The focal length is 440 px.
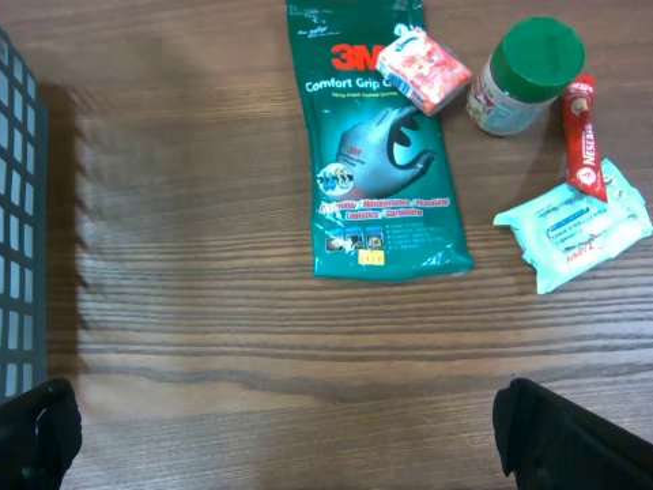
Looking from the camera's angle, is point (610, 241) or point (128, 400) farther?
point (610, 241)

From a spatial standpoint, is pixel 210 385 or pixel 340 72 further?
pixel 340 72

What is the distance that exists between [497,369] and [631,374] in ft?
0.374

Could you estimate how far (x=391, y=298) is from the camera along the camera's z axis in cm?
39.2

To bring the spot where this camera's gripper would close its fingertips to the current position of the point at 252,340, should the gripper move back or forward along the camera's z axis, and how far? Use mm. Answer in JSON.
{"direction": "forward", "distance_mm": 281}

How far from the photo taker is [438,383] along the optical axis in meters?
0.377

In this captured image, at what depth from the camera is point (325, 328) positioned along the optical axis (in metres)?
0.382

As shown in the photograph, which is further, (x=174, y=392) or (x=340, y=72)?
(x=340, y=72)

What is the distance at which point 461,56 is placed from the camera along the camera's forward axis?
1.505ft

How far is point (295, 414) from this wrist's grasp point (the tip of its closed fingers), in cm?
29.0

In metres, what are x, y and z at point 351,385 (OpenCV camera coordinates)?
(0.020, 0.118, 0.372)

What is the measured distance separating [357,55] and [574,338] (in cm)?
32.4

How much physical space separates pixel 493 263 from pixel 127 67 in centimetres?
40.4

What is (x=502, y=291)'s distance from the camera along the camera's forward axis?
400 mm

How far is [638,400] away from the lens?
0.385 meters

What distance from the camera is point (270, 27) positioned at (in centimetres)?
45.5

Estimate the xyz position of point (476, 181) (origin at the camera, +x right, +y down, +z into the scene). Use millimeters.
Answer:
(140, -59, 425)

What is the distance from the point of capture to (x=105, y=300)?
0.376 m

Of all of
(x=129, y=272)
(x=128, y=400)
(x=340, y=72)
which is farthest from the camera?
(x=340, y=72)

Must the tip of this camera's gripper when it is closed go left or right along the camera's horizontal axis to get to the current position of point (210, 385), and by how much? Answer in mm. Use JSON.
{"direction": "left", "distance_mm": 90}

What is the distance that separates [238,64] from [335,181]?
16.8 centimetres

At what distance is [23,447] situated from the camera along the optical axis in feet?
0.239

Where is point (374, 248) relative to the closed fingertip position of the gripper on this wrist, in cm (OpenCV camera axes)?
(4.8, -3.1, 28.6)

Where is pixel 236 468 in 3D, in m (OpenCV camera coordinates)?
(-0.073, 0.181, 0.351)

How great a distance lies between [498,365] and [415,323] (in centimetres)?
7.7

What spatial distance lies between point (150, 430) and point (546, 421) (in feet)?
1.147

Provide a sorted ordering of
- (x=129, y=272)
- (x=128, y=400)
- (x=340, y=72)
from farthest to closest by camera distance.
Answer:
(x=340, y=72) → (x=129, y=272) → (x=128, y=400)
